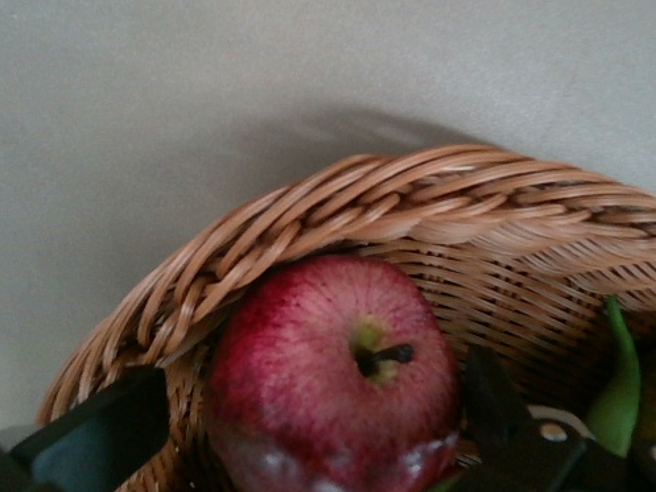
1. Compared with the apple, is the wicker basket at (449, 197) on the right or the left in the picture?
Right
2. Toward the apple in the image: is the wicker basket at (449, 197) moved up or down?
Down
